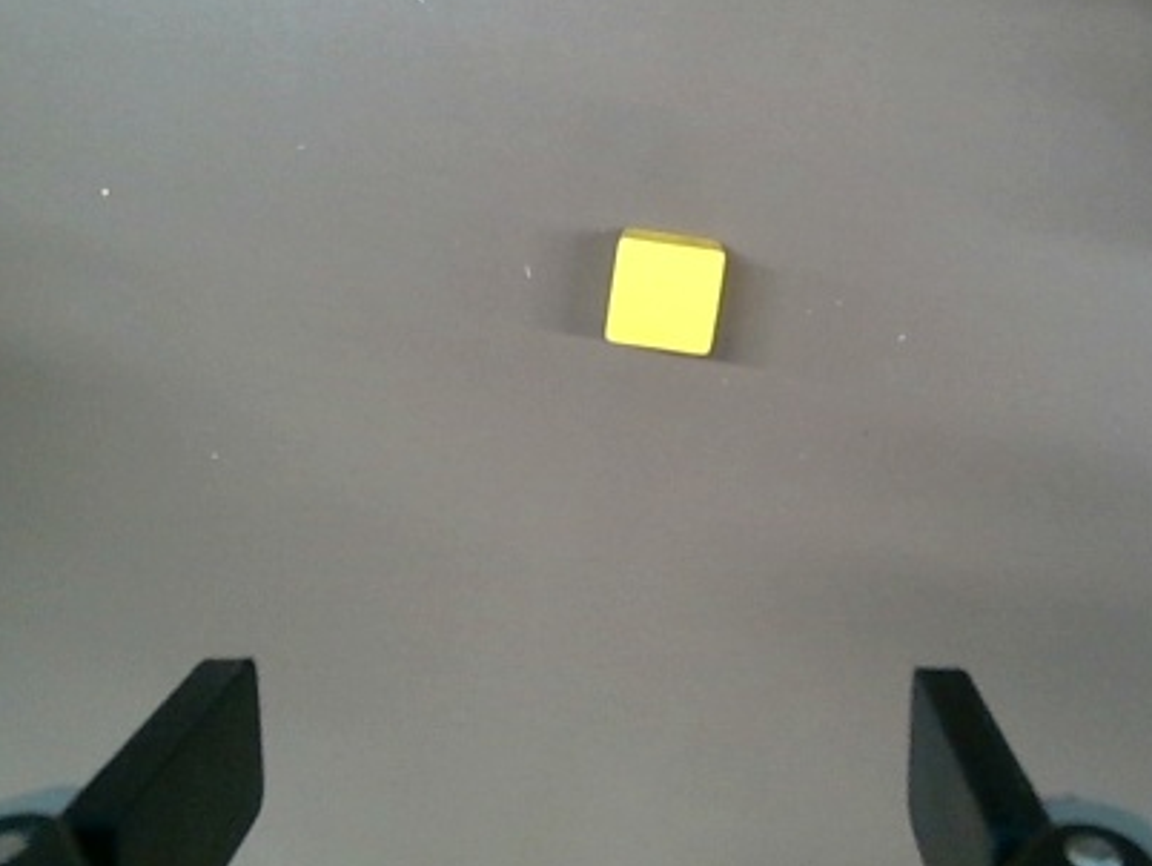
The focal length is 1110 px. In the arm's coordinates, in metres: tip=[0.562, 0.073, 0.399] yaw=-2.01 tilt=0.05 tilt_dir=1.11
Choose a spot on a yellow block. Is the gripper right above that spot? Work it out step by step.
Yellow block: pixel (672, 273)
Going straight down, the gripper lands at: (675, 329)
Error right in the picture ≈ -0.002 m
Error up in the picture ≈ 0.027 m
Picture right, in the arm's axes = (cos(yaw), sin(yaw)) = (cos(-2.01), sin(-2.01)) = (-0.425, -0.905)
Picture up, in the arm's axes = (-sin(yaw), cos(yaw)) = (0.905, -0.425)
Move = error right × picture right + error up × picture up = -0.002 × (-0.425, -0.905) + 0.027 × (0.905, -0.425) = (0.025, -0.010) m
Goal = tip + move = (0.562, 0.073) + (0.025, -0.010) = (0.587, 0.063) m
Length of the move = √(0.025² + (-0.010)²) = 0.027 m
Lined up (within 0.02 m)? 0.027 ≥ 0.02, so no
